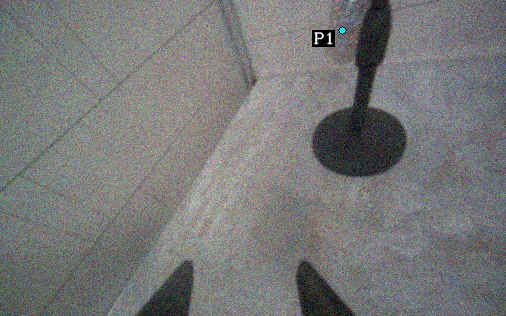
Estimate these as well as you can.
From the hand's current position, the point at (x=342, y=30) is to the right.
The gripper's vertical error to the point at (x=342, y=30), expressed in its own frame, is 5 inches up.
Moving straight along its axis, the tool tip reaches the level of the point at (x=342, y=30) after 7 inches.
